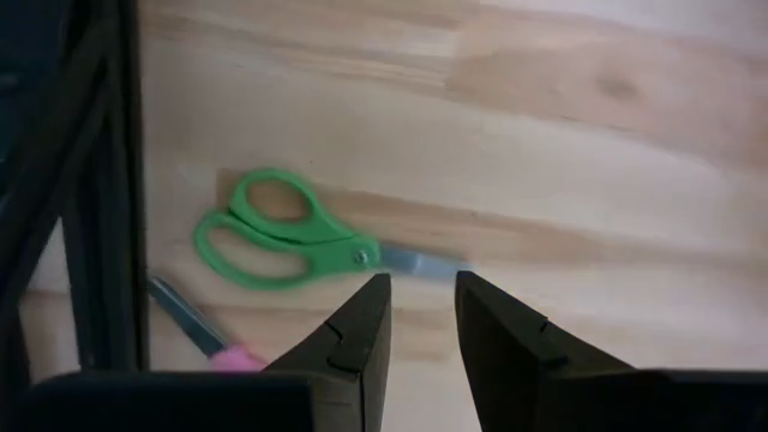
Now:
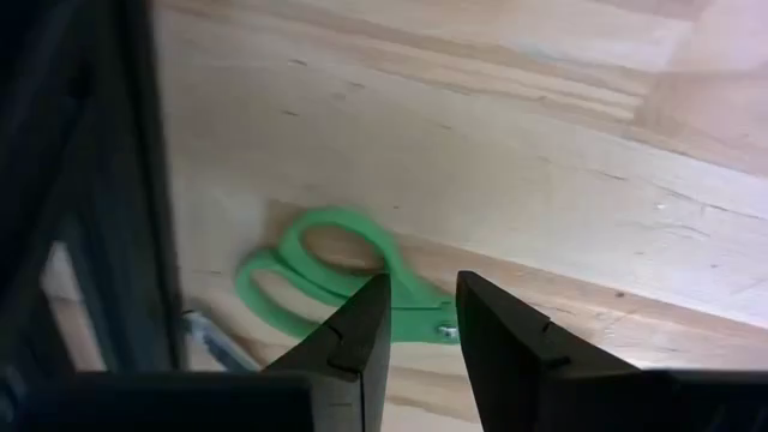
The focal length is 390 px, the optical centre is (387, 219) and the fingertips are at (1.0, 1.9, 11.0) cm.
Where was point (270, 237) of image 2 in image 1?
[220, 199]
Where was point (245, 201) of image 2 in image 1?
[202, 170]
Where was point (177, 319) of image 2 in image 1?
[142, 293]
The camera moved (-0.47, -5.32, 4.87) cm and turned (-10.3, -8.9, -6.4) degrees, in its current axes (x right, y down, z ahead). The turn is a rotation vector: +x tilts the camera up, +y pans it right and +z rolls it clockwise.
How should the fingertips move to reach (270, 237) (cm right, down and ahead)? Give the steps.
Same point in image 1: (220, 199)
Lens distortion: small
With the camera's turn undone = (220, 199) rotated by (10.3, 8.9, 6.4) degrees = (291, 115)
Disparity in y = 115 - 237 = -122 px
Pixels from centre = 115 - 219 = -104 px
Depth = (focal length * move down - pixels from centre * move ahead) / disparity = (390 * (-5.32) - (-104) * 4.87) / (-122) = (-2074.8 - (-506.48)) / (-122) = -1568.32 / (-122) = 12.9 cm
Right of the camera = (x - centre x) * depth / focal length = (270 - 387) * 12.9 / 390 = -3.9 cm
Down from the camera = (y - centre y) * depth / focal length = (237 - 219) * 12.9 / 390 = 0.6 cm
Offset = (right, down, depth) - fingertips = (-3.9, 0.6, 12.9) - (1.0, 1.9, 11.0) = (-4.9, -1.3, 1.9) cm
Between the fingers? no
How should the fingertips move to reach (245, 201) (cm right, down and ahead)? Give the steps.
Same point in image 1: (202, 170)
Lens distortion: small
With the camera's turn undone = (202, 170) rotated by (10.3, 8.9, 6.4) degrees = (276, 84)
Disparity in y = 84 - 201 = -117 px
Pixels from centre = 84 - 219 = -135 px
Depth = (focal length * move down - pixels from centre * move ahead) / disparity = (390 * (-5.32) - (-135) * 4.87) / (-117) = (-2074.8 - (-657.45)) / (-117) = -1417.35 / (-117) = 12.1 cm
Right of the camera = (x - centre x) * depth / focal length = (245 - 387) * 12.1 / 390 = -4.4 cm
Down from the camera = (y - centre y) * depth / focal length = (201 - 219) * 12.1 / 390 = -0.6 cm
Offset = (right, down, depth) - fingertips = (-4.4, -0.6, 12.1) - (1.0, 1.9, 11.0) = (-5.4, -2.5, 1.1) cm
Between the fingers? no
